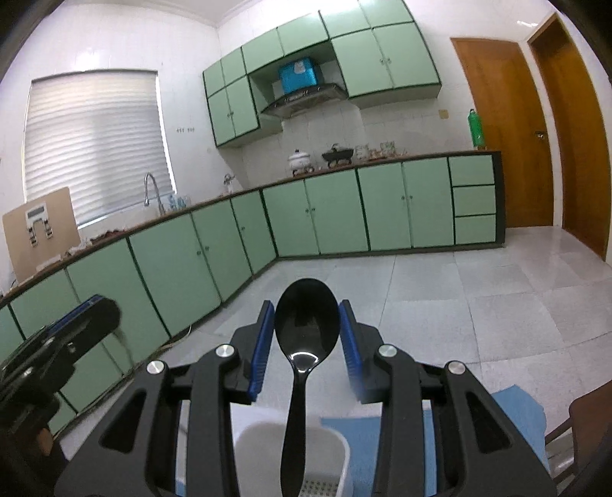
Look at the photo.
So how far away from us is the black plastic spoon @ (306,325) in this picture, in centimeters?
11.4 centimeters
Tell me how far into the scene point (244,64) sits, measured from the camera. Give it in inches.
69.8 inches
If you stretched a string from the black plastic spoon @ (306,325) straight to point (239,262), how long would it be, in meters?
1.813 meters
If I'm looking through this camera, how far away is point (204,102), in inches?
83.1 inches
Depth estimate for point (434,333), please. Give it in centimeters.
92.2 centimeters
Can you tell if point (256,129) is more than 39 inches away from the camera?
yes
